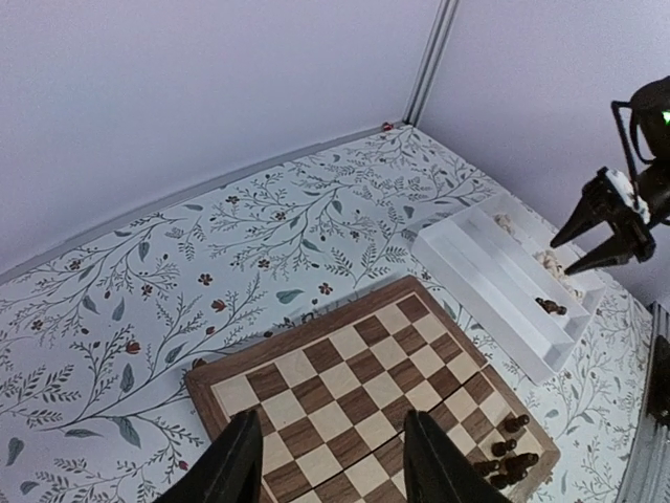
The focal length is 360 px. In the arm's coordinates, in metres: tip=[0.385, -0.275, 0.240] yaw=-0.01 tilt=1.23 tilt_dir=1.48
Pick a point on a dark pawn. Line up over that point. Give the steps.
Dark pawn: at (513, 424)
Where the gripper would land: (281, 490)
Gap right in the picture: about 0.227 m
Gap up in the picture: about 0.053 m
Picture right, in the arm's axes = (cos(yaw), sin(yaw)) = (cos(-0.01), sin(-0.01)) = (1.000, -0.010)
Picture up, in the arm's axes = (-sin(yaw), cos(yaw)) = (0.010, 1.000)
Move = gap right * picture right + gap up * picture up = 0.227 * (1.000, -0.010) + 0.053 * (0.010, 1.000) = (0.228, 0.051) m
Target = tip + move = (0.385, -0.275) + (0.228, 0.051) = (0.613, -0.224) m
Distance to move = sqrt(0.228^2 + 0.051^2) = 0.234 m
Lined up before moving (within 0.02 m)? 0.234 >= 0.02, so no
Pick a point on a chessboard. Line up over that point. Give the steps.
Chessboard: at (333, 385)
Where the gripper would land: (281, 490)
Gap right in the picture: about 0.042 m
Gap up in the picture: about 0.101 m
Picture right, in the arm's axes = (cos(yaw), sin(yaw)) = (cos(-0.01), sin(-0.01)) = (1.000, -0.010)
Picture up, in the arm's axes = (-sin(yaw), cos(yaw)) = (0.010, 1.000)
Move = gap right * picture right + gap up * picture up = 0.042 * (1.000, -0.010) + 0.101 * (0.010, 1.000) = (0.043, 0.101) m
Target = tip + move = (0.385, -0.275) + (0.043, 0.101) = (0.428, -0.174) m
Distance to move = sqrt(0.043^2 + 0.101^2) = 0.110 m
Lined up before moving (within 0.02 m)? 0.110 >= 0.02, so no
